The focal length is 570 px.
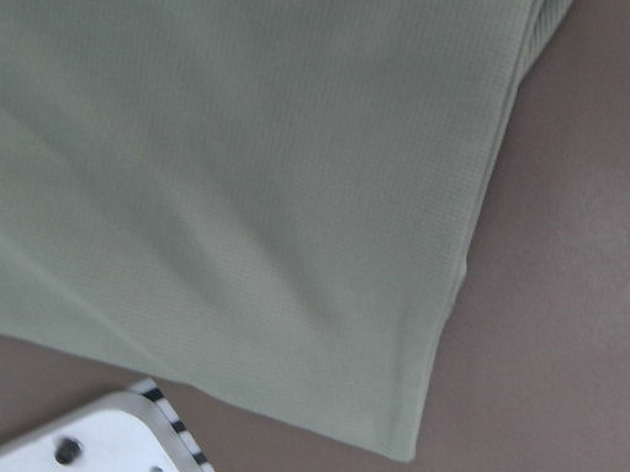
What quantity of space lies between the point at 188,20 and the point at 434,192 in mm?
119

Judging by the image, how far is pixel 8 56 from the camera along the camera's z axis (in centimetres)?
23.2

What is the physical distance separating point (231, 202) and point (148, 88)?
5.7 cm

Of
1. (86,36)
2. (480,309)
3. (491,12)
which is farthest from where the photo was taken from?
(480,309)

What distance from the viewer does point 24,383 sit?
0.282 metres

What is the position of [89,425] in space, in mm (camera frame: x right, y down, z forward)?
(-108, 91, 281)

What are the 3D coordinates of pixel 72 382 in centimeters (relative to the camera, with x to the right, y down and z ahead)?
(-11.6, 7.0, 27.9)

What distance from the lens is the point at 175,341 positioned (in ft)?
0.848

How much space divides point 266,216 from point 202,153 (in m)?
0.037

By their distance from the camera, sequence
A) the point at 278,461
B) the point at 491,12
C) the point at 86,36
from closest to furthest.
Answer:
the point at 491,12
the point at 86,36
the point at 278,461

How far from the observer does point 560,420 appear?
26.0cm

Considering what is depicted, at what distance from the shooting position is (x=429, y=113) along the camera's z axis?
0.724ft

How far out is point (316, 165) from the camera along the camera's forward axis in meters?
0.231

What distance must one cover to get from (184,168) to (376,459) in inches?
6.39

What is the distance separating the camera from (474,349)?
254 mm

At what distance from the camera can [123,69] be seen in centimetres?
22.8

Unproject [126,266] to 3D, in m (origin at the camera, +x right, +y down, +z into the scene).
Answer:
(-0.082, 0.013, 0.251)

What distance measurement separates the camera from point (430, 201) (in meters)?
0.230

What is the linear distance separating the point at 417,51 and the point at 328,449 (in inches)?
7.30

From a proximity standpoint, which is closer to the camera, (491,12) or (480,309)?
(491,12)

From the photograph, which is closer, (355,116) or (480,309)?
(355,116)

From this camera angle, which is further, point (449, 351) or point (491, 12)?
point (449, 351)

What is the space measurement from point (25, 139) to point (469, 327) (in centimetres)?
20.7
